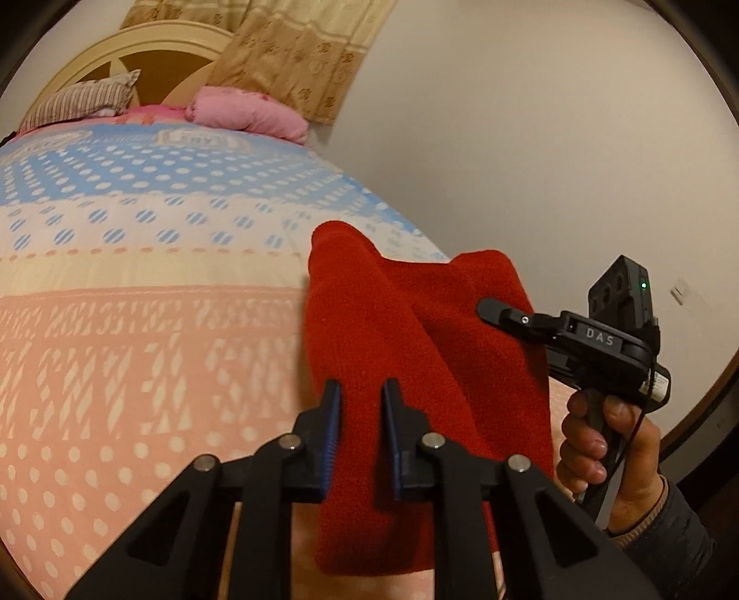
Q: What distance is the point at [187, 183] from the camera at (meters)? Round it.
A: I'd estimate 0.39 meters.
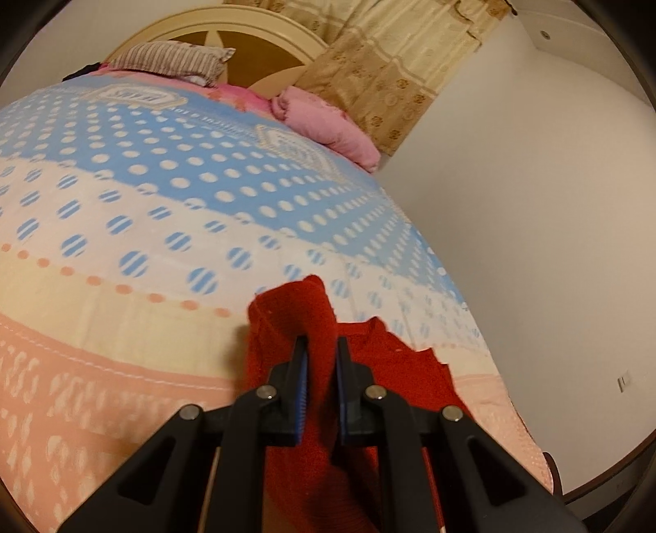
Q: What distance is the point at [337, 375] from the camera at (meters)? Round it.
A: I'd estimate 0.10 meters.
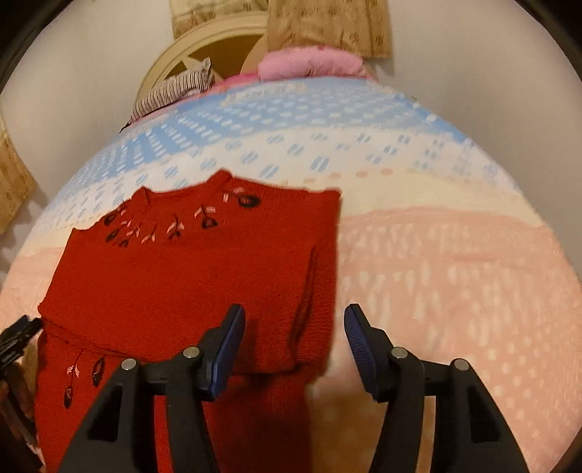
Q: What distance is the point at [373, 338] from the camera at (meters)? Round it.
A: I'd estimate 0.09 meters.
